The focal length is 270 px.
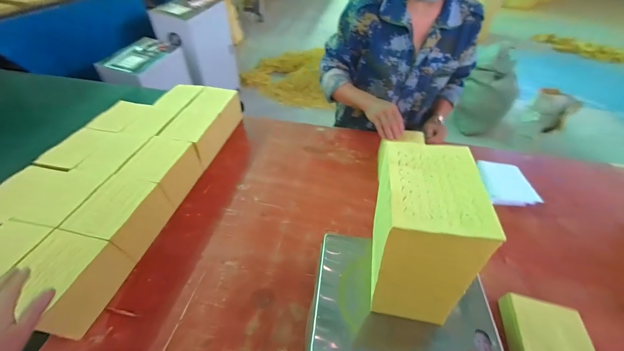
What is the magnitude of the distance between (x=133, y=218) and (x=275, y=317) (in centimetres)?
36.5

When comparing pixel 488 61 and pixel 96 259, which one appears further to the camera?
pixel 488 61

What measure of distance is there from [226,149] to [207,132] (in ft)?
0.38

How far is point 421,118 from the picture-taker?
1016 millimetres

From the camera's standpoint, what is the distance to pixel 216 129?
84.4 cm

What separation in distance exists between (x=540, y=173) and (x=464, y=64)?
442mm

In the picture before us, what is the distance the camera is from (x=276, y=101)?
270.2 centimetres

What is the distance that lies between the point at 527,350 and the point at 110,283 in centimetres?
78.6

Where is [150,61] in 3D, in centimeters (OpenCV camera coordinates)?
(-106.1, -75.0, 176.5)

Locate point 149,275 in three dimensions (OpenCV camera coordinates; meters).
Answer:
(-0.354, 0.219, 0.585)

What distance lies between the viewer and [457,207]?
31.8 cm

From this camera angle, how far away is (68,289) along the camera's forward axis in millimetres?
462

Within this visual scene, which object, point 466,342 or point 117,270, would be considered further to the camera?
point 117,270

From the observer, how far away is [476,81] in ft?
7.56

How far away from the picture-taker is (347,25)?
0.87 meters

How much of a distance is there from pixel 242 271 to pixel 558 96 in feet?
7.56

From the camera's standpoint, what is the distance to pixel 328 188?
2.655 ft

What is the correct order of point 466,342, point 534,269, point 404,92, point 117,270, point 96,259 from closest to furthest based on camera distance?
point 466,342
point 96,259
point 117,270
point 534,269
point 404,92

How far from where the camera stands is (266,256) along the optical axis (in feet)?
2.06

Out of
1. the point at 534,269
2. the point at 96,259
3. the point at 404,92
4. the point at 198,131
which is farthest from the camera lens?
the point at 404,92

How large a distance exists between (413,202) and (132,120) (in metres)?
0.83

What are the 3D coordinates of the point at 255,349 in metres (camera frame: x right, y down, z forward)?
(-0.106, 0.325, 0.501)

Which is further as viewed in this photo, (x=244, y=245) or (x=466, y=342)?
(x=244, y=245)
